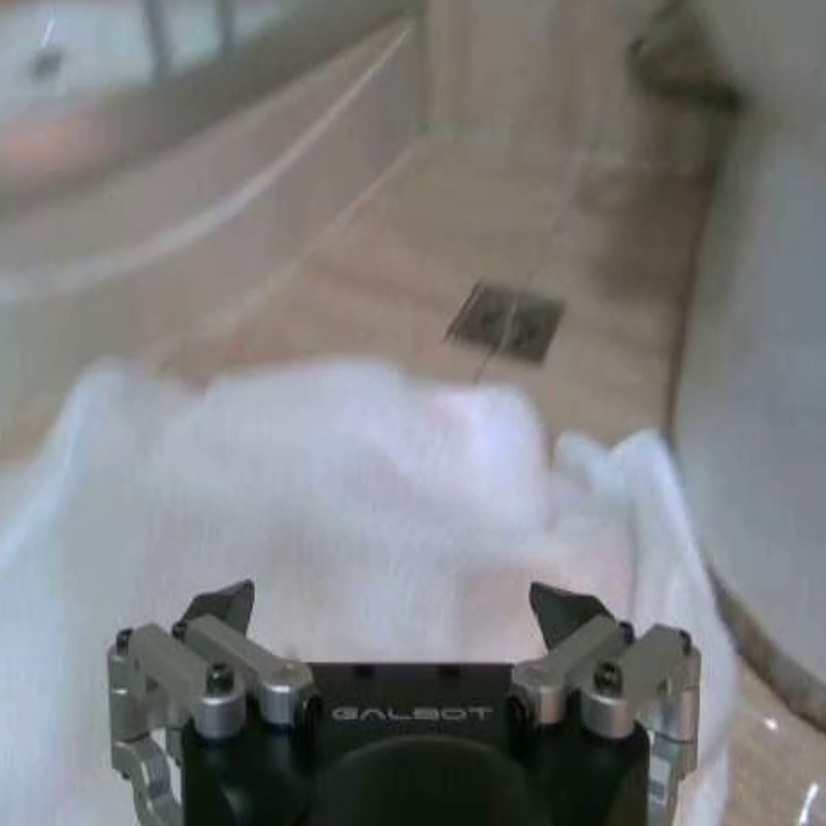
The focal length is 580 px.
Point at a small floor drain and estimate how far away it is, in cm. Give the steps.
Location: (513, 323)
Endpoints: (462, 310), (554, 333)
Apparent size = sqrt((554 - 462)^2 + (333 - 310)^2) = 95 px
Physical size ≈ 9.9 cm
Depth = focal length * physical size / apparent size = 580 * 9.9 / 95 = 60.4 cm
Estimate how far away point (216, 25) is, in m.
0.586
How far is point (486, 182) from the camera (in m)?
0.828
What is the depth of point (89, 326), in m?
0.567
